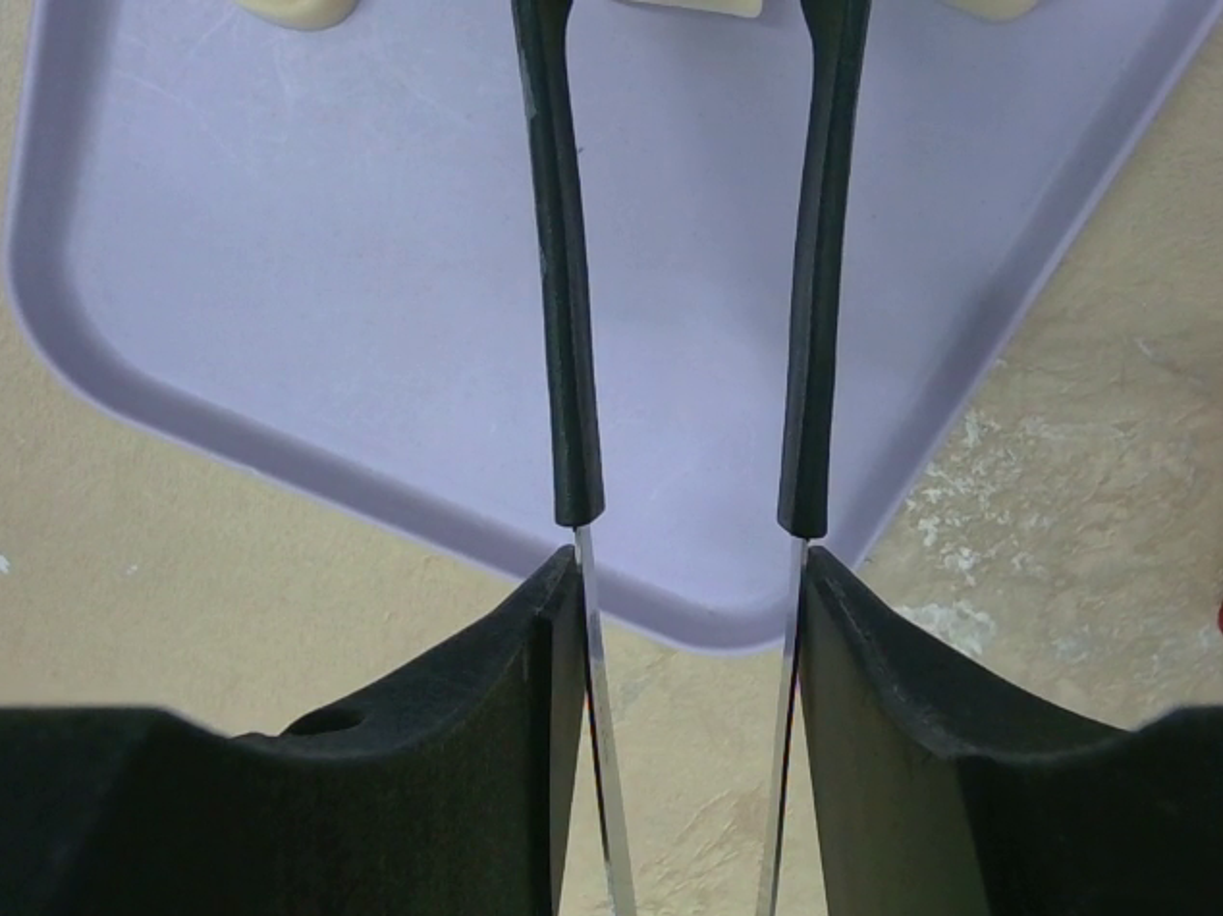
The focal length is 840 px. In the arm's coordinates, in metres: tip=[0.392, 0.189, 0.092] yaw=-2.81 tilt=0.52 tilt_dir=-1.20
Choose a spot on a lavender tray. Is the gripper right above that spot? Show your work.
Lavender tray: at (352, 288)
Going straight down, the gripper lands at: (702, 427)
Error right in the image ~ -0.087 m
Error up in the image ~ 0.036 m
Image right, in the arm's axes = (cos(yaw), sin(yaw)) = (cos(-2.81), sin(-2.81)) = (-0.946, -0.326)
Image up, in the arm's axes = (-sin(yaw), cos(yaw)) = (0.326, -0.946)
Move = error right * image right + error up * image up = -0.087 * (-0.946, -0.326) + 0.036 * (0.326, -0.946) = (0.094, -0.006) m
Target = tip + move = (0.392, 0.189) + (0.094, -0.006) = (0.486, 0.183) m
Distance to move = sqrt(0.094**2 + (-0.006)**2) = 0.094 m
Lined up (within 0.02 m)? 0.094 >= 0.02, so no
